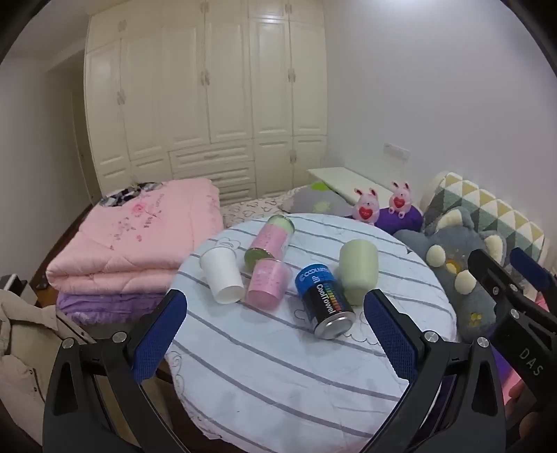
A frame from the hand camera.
I need the actual distance from the white paper cup at (219,266) to the small pink cup at (271,277), not the on-screen one.
0.089 m.
narrower than 0.03 m, the small pink cup at (271,277)? Reply YES or NO.
NO.
Depth check: which is nearer the camera, the striped cloth at (256,381) or the white wardrobe at (215,90)?
The striped cloth.
I want the one farther from the camera, the pink quilt at (132,247) or the small pink cup at (271,277).
The pink quilt.
